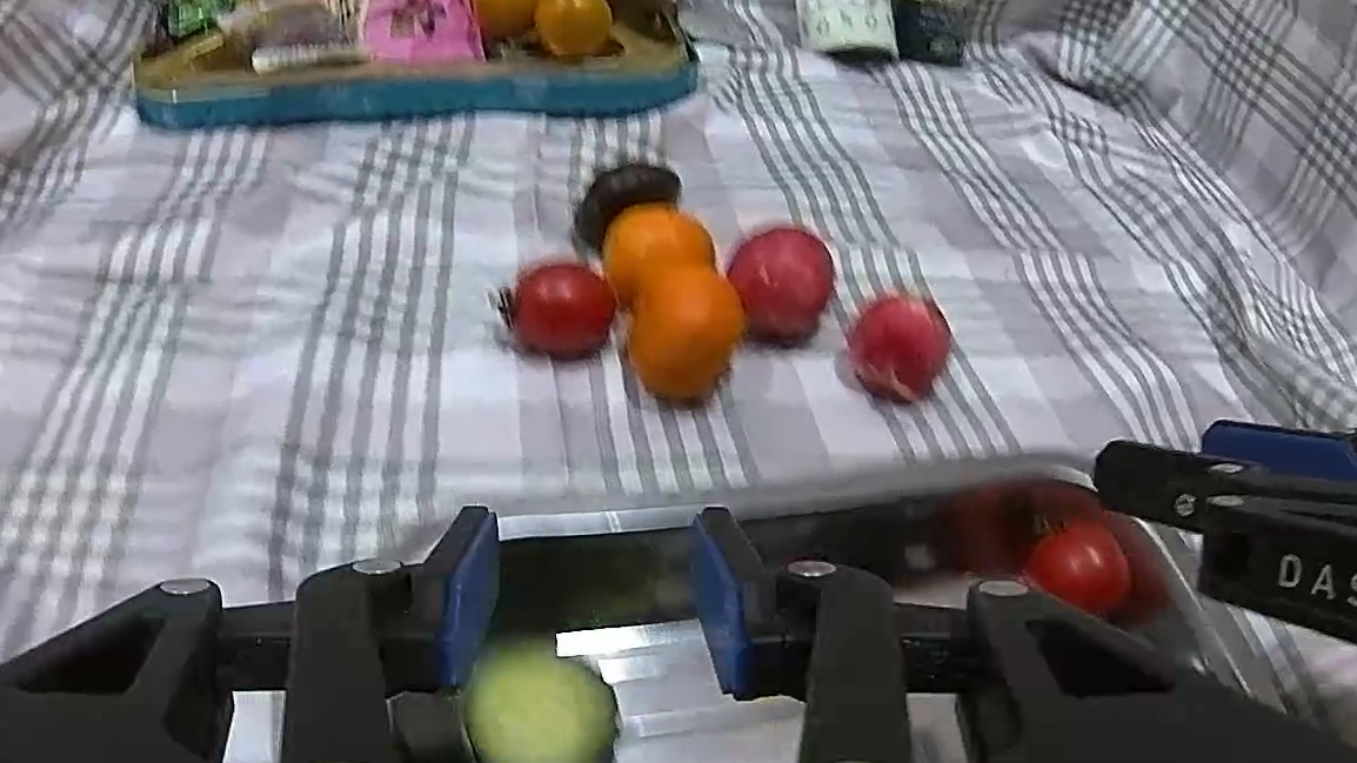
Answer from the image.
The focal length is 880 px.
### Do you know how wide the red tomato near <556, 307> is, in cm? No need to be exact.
About 4 cm.

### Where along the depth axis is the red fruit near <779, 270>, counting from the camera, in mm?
About 300 mm.

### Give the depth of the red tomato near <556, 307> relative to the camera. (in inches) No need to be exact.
About 11 in.

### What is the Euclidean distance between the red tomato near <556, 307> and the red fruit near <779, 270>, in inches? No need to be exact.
About 3 in.

